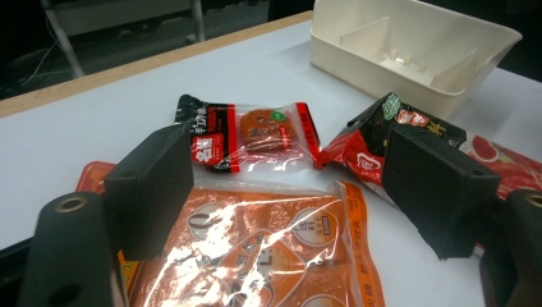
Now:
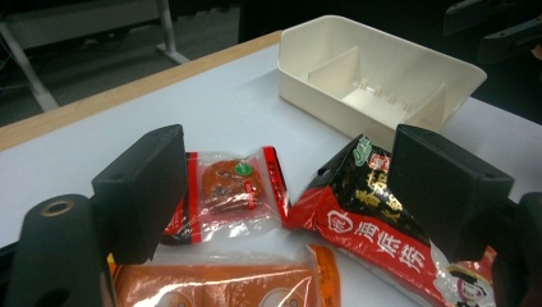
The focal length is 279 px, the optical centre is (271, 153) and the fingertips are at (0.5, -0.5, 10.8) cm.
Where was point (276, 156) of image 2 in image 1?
[308, 110]
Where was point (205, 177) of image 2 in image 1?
[243, 120]
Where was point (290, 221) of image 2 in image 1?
[321, 159]
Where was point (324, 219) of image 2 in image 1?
[353, 156]
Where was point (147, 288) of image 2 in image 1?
[194, 202]
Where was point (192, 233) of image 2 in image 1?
[231, 165]
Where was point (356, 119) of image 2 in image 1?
[385, 79]
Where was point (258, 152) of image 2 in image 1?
[292, 106]
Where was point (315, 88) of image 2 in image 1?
[346, 50]
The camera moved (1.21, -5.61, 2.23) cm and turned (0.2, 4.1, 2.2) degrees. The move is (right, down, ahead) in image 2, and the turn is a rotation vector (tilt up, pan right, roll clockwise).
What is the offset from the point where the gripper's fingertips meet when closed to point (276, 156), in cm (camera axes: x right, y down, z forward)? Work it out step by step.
Same point in image 1: (308, 110)
Lens distortion: small
Without the rotation = (308, 110) rotated by (-0.2, -4.1, -2.2) degrees = (286, 110)
Disparity in y = 110 - 156 = -46 px
Pixels from centre = 110 - 153 = -43 px
Depth = (focal length * move down - pixels from centre * move ahead) / disparity = (279 * (-5.61) - (-43) * 2.23) / (-46) = (-1565.19 - (-95.89)) / (-46) = -1469.3 / (-46) = 31.9 cm
Right of the camera = (x - centre x) * depth / focal length = (276 - 271) * 31.9 / 279 = 0.6 cm
Down from the camera = (y - centre y) * depth / focal length = (156 - 153) * 31.9 / 279 = 0.3 cm
Offset = (right, down, depth) - fingertips = (0.6, 0.3, 31.9) - (0.5, -0.5, 10.8) = (0.1, 0.8, 21.1) cm
Between the fingers? no
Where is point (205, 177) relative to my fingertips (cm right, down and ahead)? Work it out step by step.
Same point in image 1: (243, 120)
Lens distortion: small
Without the rotation = (243, 120) rotated by (-0.2, -4.1, -2.2) degrees = (221, 122)
Disparity in y = 122 - 177 = -55 px
Pixels from centre = 122 - 153 = -31 px
Depth = (focal length * move down - pixels from centre * move ahead) / disparity = (279 * (-5.61) - (-31) * 2.23) / (-55) = (-1565.19 - (-69.13)) / (-55) = -1496.06 / (-55) = 27.2 cm
Right of the camera = (x - centre x) * depth / focal length = (205 - 271) * 27.2 / 279 = -6.4 cm
Down from the camera = (y - centre y) * depth / focal length = (177 - 153) * 27.2 / 279 = 2.3 cm
Offset = (right, down, depth) - fingertips = (-6.4, 2.3, 27.2) - (0.5, -0.5, 10.8) = (-6.9, 2.8, 16.4) cm
Between the fingers? no
